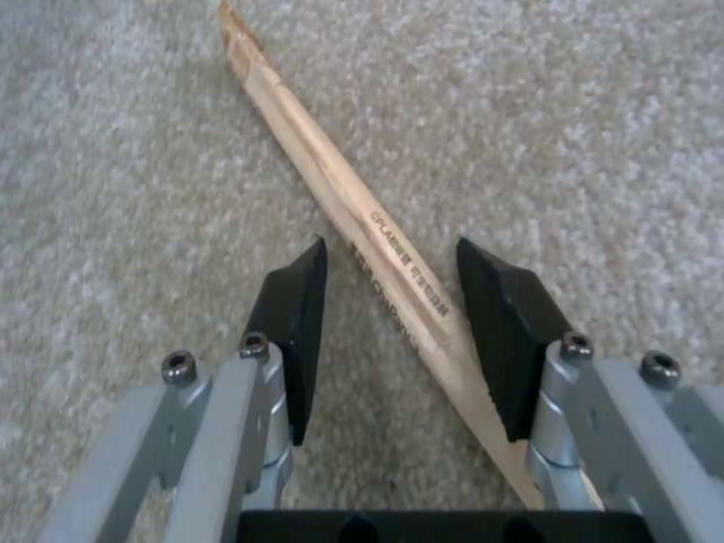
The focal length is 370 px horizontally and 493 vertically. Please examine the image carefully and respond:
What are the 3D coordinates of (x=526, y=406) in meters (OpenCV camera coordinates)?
(0.040, 0.025, 0.088)

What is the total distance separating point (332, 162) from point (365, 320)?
0.048 meters

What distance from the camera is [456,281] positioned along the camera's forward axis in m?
0.139

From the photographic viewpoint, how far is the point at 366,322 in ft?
0.454

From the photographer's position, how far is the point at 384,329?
0.449 ft

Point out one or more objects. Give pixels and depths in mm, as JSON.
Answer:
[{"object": "wooden stick", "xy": [392, 263], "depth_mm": 134}]

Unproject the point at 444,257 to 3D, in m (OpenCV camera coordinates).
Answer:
(0.032, -0.004, 0.141)

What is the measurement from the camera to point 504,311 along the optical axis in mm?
98

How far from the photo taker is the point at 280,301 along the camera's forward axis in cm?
10.0

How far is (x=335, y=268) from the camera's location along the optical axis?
0.487 feet

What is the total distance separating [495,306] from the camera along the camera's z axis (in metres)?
0.103

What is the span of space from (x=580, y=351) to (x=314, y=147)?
0.355 feet

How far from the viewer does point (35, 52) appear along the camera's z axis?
7.62 inches
